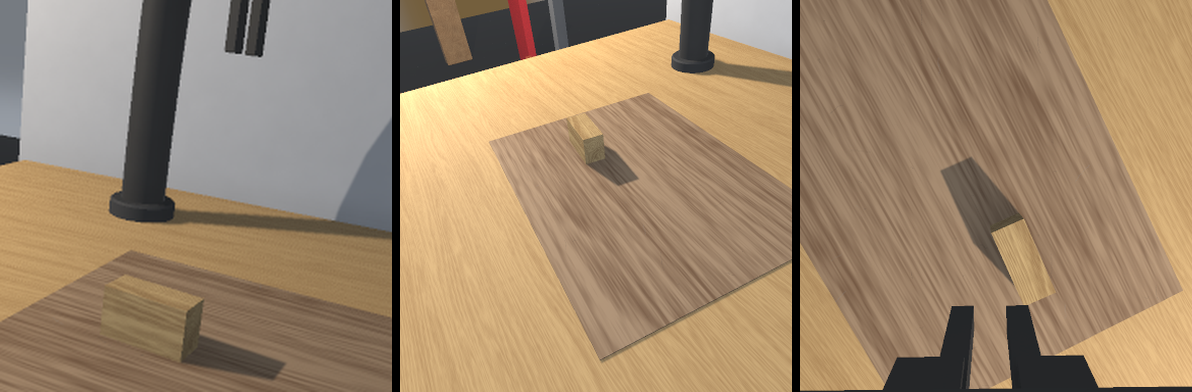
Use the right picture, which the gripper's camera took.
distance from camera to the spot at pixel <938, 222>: 381 mm
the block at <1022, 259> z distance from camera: 344 mm
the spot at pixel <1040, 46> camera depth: 372 mm
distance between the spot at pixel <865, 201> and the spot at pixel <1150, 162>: 280 mm
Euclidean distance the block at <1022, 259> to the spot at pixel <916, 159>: 138 mm
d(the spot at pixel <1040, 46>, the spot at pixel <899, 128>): 152 mm
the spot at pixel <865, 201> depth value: 376 mm
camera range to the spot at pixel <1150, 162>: 386 mm
